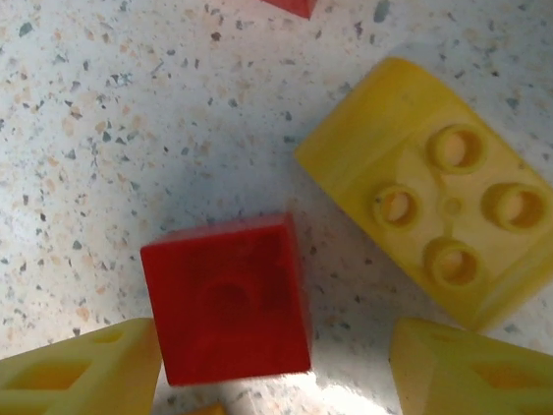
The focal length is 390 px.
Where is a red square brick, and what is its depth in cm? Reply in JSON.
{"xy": [226, 298], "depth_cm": 7.9}
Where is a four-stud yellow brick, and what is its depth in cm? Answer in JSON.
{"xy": [439, 195], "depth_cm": 7.6}
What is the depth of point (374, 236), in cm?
7.8
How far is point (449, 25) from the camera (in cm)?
9.0
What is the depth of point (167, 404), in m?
0.11
